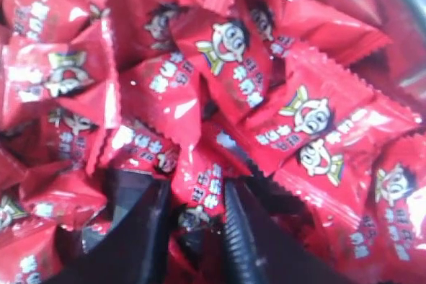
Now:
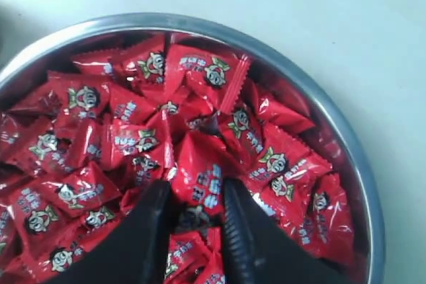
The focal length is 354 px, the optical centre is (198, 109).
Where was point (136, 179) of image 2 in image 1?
[60, 149]
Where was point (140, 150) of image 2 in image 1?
[55, 93]
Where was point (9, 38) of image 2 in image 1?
out of view
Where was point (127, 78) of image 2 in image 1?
out of view
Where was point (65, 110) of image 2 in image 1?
out of view
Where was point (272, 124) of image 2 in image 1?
[307, 44]
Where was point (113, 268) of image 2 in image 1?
on the gripper
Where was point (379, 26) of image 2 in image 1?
out of view
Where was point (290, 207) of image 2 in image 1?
[336, 194]
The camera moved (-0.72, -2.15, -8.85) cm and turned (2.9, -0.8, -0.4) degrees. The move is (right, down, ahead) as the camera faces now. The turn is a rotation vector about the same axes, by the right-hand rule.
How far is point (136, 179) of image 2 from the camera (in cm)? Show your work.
Same point in image 1: (60, 149)
Lens distortion: small
Corrected for the turn = (60, 149) rotated by (-2.9, 0.8, 0.4) degrees = (64, 166)
Disparity in x = 64 - 136 = -72 px
Pixels from centre = 64 - 198 = -134 px
Depth = (focal length * move right - pixels from centre * move ahead) / disparity = (354 * (-0.72) - (-134) * (-8.85)) / (-72) = (-254.88 - 1185.9) / (-72) = -1440.78 / (-72) = 20.0 cm
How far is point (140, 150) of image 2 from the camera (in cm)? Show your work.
Same point in image 1: (55, 93)
Lens distortion: small
Corrected for the turn = (55, 93) rotated by (-2.9, 0.8, 0.4) degrees = (61, 110)
Disparity in x = 61 - 140 = -79 px
Pixels from centre = 61 - 198 = -137 px
Depth = (focal length * move right - pixels from centre * move ahead) / disparity = (354 * (-0.72) - (-137) * (-8.85)) / (-79) = (-254.88 - 1212.45) / (-79) = -1467.33 / (-79) = 18.6 cm
